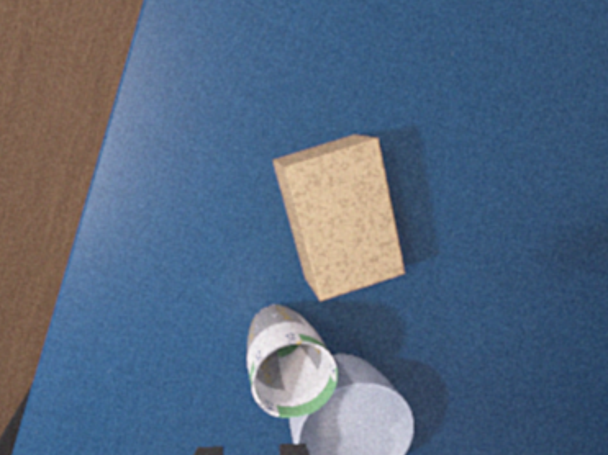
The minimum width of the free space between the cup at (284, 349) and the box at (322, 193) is 0.02 meters.
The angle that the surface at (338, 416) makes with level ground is 0 degrees.
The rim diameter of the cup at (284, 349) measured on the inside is 0.05 meters.
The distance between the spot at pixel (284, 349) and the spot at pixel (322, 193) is 0.14 meters.
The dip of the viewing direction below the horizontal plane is 72 degrees.
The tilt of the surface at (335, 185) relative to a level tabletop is 0 degrees.
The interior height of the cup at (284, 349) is 0.08 meters.
